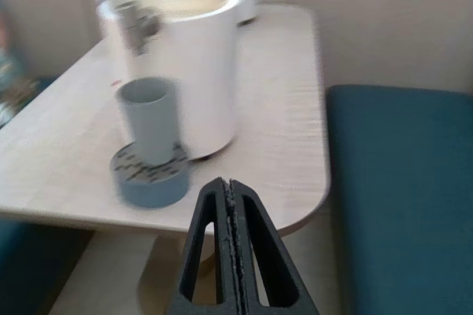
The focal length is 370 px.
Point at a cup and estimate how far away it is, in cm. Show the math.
Pixel: (145, 124)
Opposite edges: (145, 77), (153, 165)
Apparent size = √((153 - 145)² + (165 - 77)²) = 88 px
Actual size ≈ 12.8 cm
Depth = focal length · actual size / apparent size = 370 · 12.8 / 88 = 53.8 cm
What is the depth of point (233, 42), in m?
0.556
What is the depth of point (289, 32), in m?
1.100
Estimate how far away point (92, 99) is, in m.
0.858
